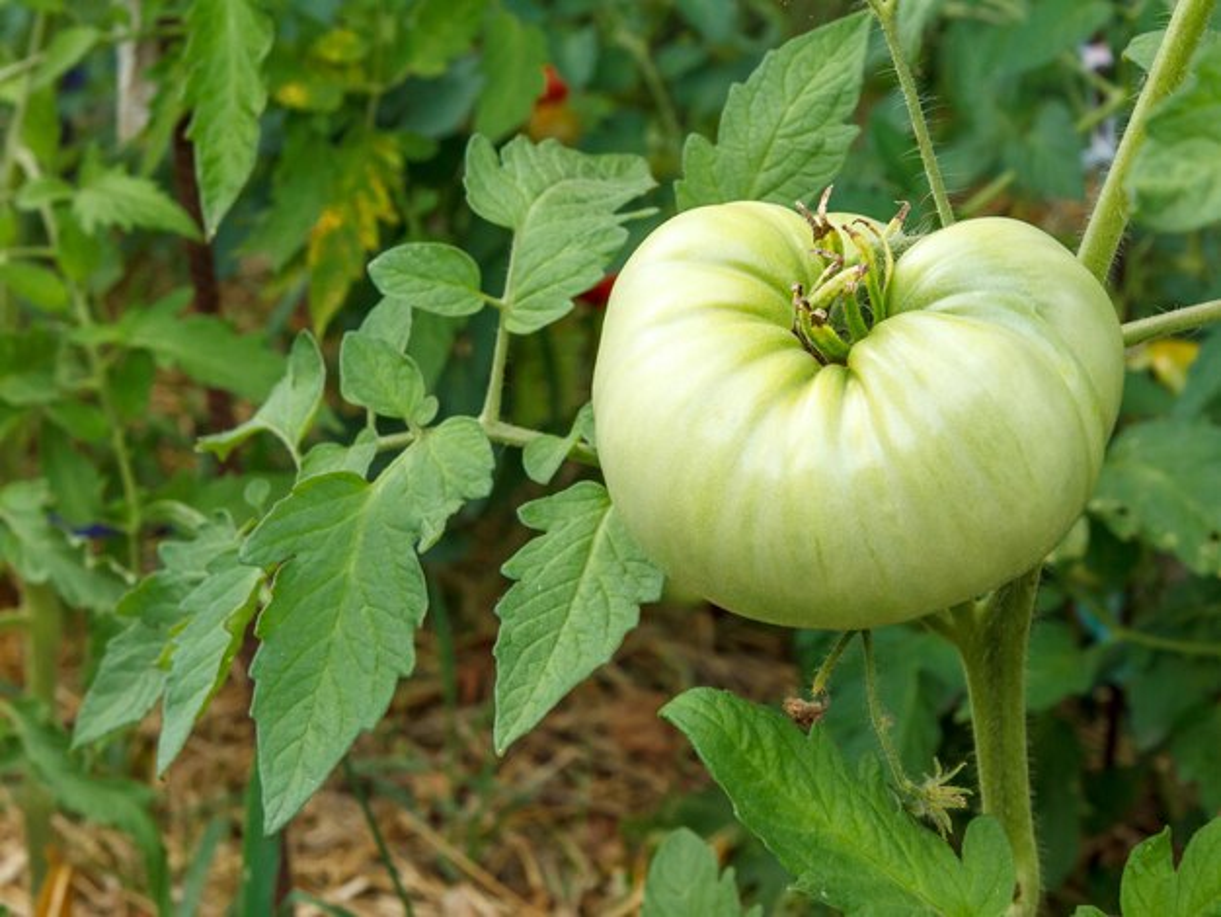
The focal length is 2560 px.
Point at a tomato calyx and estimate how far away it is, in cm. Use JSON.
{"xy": [843, 281], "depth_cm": 50.0}
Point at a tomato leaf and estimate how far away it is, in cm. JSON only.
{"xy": [348, 601], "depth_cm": 53.9}
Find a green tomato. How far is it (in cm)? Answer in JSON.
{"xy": [859, 430], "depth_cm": 47.7}
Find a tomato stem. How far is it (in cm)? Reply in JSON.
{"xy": [911, 791], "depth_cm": 54.2}
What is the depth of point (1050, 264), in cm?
49.5
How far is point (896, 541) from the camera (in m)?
0.476
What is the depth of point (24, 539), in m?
0.793
